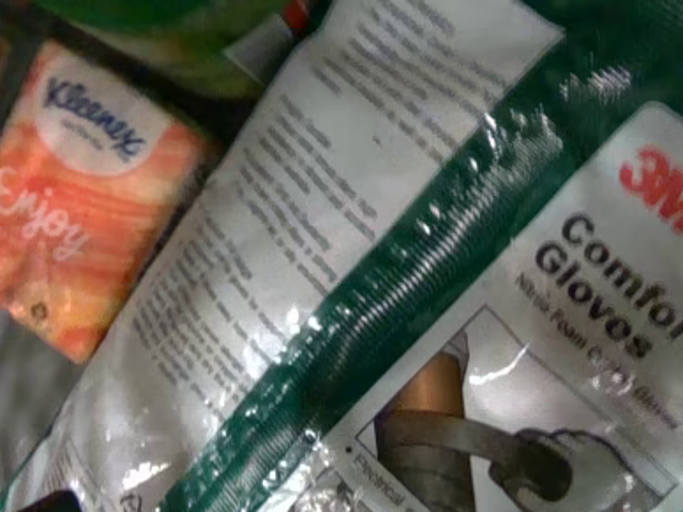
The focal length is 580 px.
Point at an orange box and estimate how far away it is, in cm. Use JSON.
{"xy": [96, 161], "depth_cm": 15.0}
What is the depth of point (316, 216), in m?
0.121
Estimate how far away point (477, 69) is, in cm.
11.3
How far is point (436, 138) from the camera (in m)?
0.114
